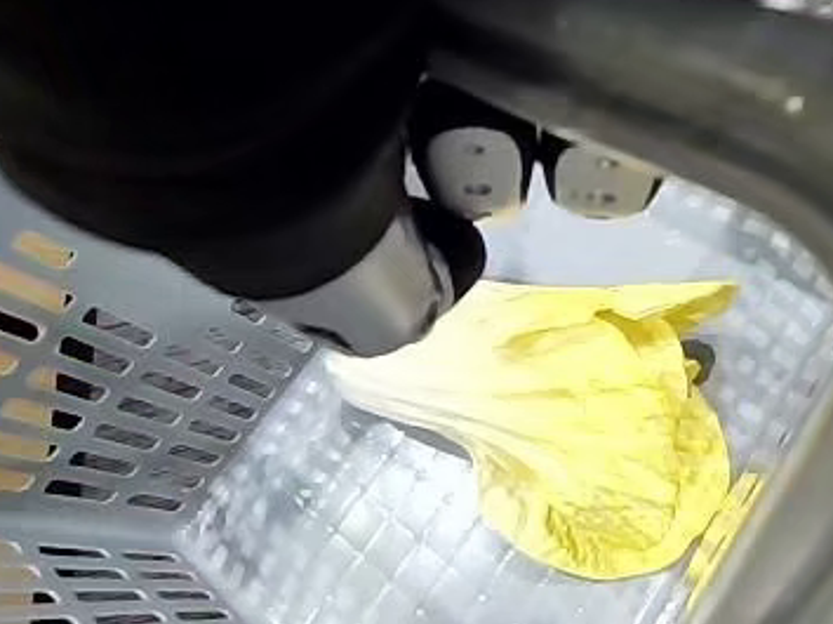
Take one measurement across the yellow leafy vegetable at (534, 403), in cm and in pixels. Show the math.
Actual size ≈ 11.2 cm
Opposite edges: (534, 288), (534, 559)
Size in pixels = 559 - 288 = 271 px
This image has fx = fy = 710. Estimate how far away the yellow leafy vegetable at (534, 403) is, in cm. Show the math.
Distance from the camera = focal length · actual size / size in pixels = 710 · 11.2 / 271 = 29.3 cm
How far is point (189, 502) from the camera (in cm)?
34.1
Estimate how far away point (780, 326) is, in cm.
31.1
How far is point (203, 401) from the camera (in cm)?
32.7
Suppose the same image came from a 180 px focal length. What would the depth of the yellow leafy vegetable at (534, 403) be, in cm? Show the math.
Distance from the camera = focal length · actual size / size in pixels = 180 · 11.2 / 271 = 7.4 cm
